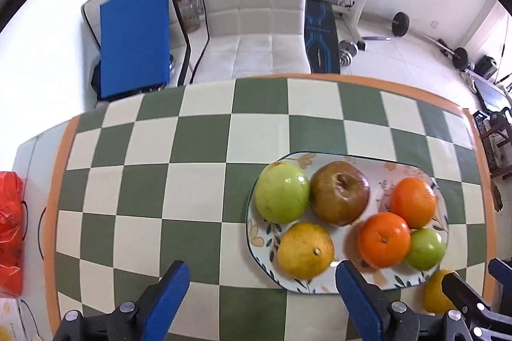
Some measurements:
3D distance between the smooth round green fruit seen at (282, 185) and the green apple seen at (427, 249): 181 millimeters.
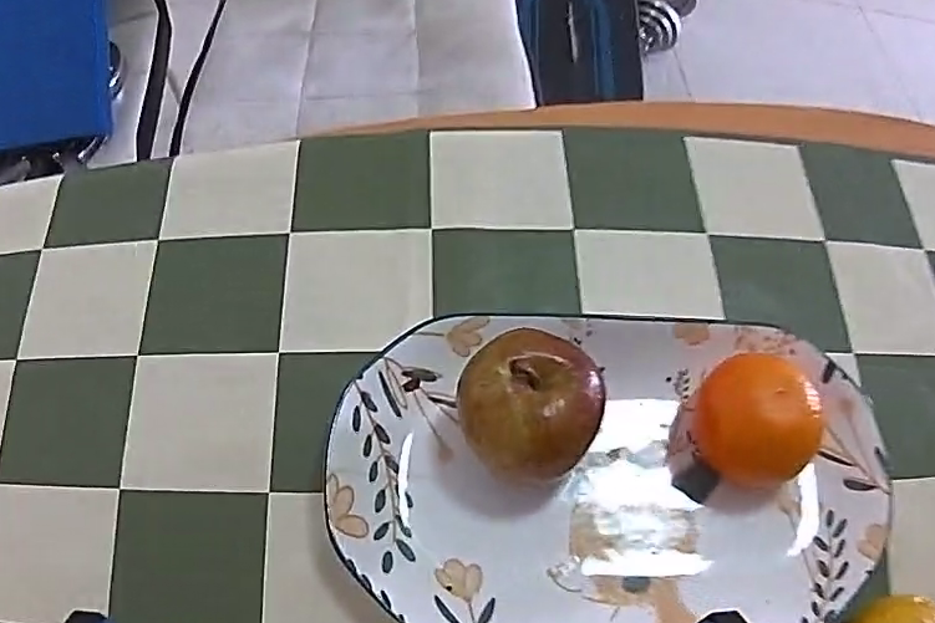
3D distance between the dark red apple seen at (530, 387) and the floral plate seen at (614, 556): 93 millimeters.
